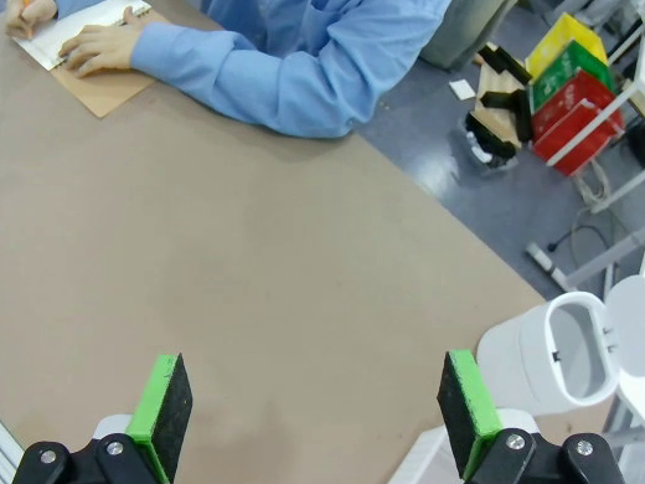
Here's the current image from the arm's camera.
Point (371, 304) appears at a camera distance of 54.4 cm.
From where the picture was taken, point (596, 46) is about 216.7 cm away.
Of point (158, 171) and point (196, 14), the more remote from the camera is point (196, 14).
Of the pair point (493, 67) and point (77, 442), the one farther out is point (493, 67).
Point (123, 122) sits 54.8 cm from the camera.
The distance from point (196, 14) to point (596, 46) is 250.3 cm.
